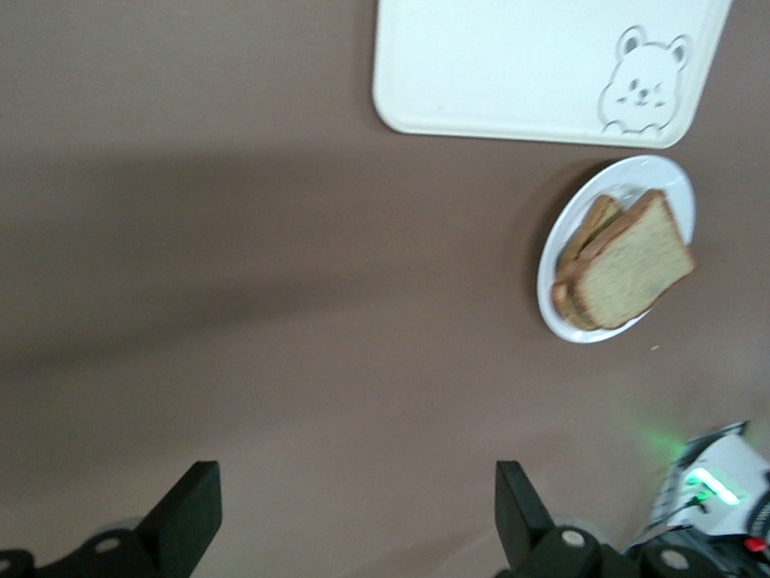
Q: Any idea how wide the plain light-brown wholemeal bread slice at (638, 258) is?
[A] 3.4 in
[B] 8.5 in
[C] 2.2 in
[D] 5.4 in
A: D
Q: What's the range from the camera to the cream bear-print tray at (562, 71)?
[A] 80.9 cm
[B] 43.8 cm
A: B
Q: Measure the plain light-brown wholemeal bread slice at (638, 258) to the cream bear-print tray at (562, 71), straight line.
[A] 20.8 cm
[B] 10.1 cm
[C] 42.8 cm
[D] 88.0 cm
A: A
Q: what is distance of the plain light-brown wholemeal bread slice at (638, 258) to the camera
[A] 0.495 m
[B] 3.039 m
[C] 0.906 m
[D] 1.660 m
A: A
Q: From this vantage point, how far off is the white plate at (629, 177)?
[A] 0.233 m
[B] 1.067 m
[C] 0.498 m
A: C
